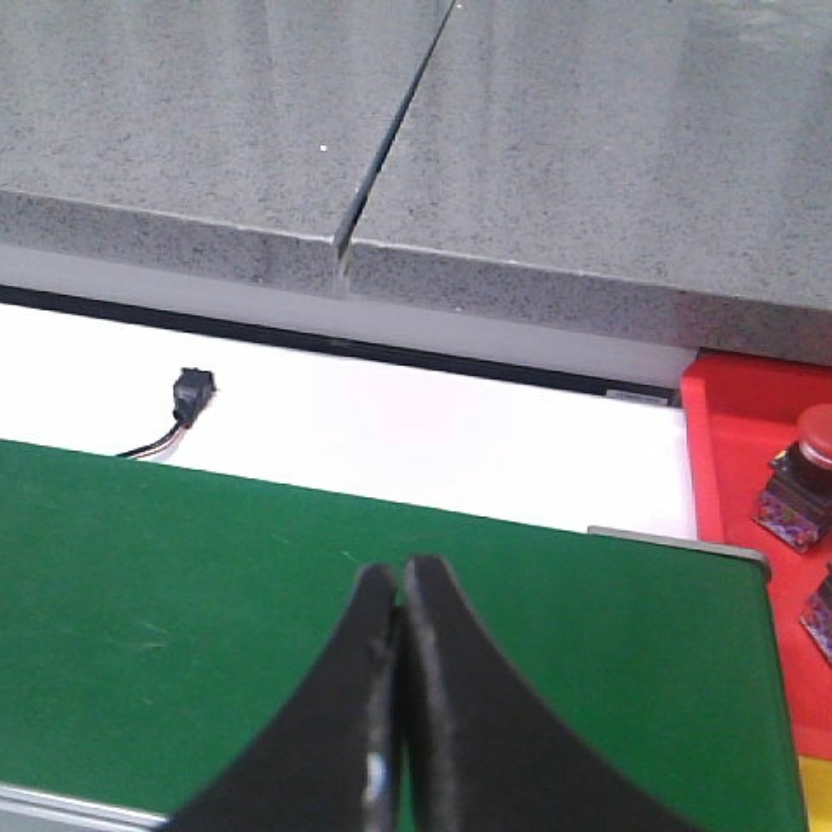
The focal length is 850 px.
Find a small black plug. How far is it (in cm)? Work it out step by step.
Position in the image: (195, 389)
Endpoints: (175, 418), (205, 371)
Size in the image = sqrt((205 - 175)^2 + (418 - 371)^2) = 56 px
True size: about 3.4 cm
Depth = focal length * true size / size in the image = 850 * 3.4 / 56 = 51.6 cm
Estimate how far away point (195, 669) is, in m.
0.319
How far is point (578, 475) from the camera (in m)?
0.494
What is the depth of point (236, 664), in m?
0.321
